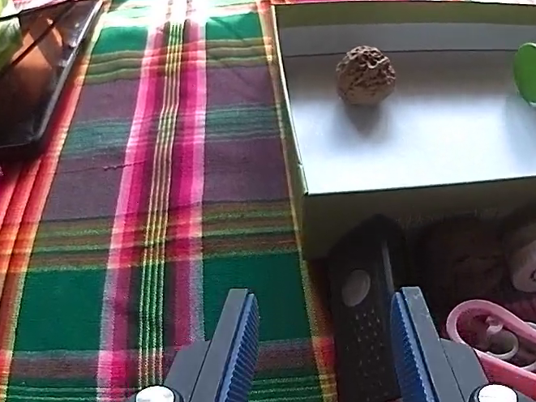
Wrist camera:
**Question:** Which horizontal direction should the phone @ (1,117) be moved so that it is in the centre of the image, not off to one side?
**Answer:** Right

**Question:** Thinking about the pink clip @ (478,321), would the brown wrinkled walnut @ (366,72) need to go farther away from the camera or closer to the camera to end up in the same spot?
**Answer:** Closer

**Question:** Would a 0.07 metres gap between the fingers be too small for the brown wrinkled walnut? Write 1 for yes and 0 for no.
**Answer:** 0

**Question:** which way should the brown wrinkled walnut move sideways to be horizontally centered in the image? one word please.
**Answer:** Left

